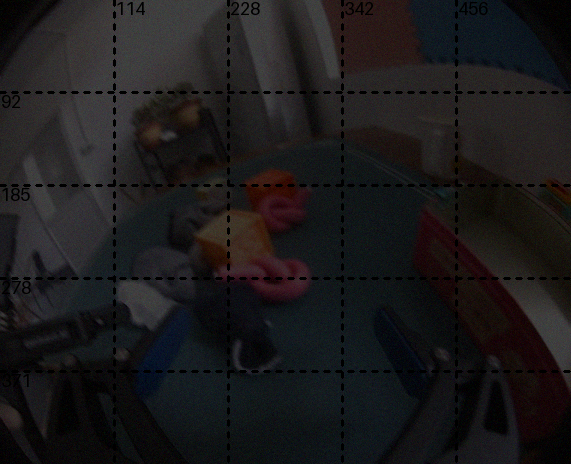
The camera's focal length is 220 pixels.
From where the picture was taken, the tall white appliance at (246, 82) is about 105.6 centimeters away.
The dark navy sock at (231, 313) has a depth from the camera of 14.7 centimeters.
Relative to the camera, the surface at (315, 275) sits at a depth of 20.7 centimeters.
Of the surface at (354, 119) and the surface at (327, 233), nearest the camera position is the surface at (327, 233).
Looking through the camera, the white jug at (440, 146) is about 24.9 centimeters away.
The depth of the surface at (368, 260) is 20.4 centimeters.
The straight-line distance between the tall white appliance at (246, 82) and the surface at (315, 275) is 133.4 centimeters.
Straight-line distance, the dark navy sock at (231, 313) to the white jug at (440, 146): 36.2 centimeters.
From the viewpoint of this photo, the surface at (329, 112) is 109.8 centimeters away.
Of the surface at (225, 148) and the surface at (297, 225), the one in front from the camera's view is the surface at (297, 225).
